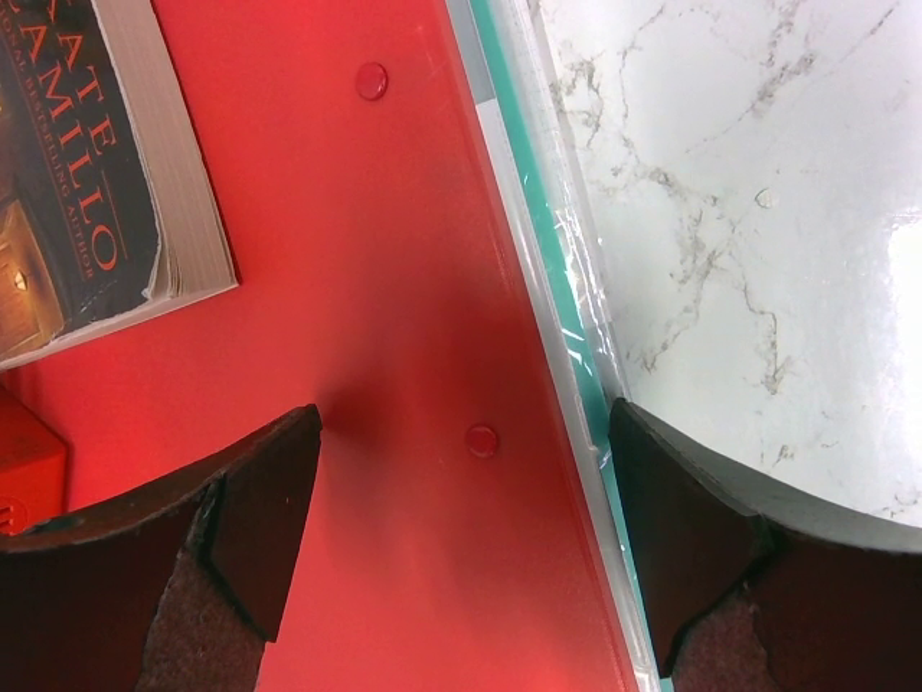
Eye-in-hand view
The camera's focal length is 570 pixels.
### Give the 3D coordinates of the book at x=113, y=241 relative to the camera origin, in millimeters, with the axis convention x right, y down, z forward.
[-97, -29, 153]

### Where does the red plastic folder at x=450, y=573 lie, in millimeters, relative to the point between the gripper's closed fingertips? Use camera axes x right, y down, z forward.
[-4, 46, 12]

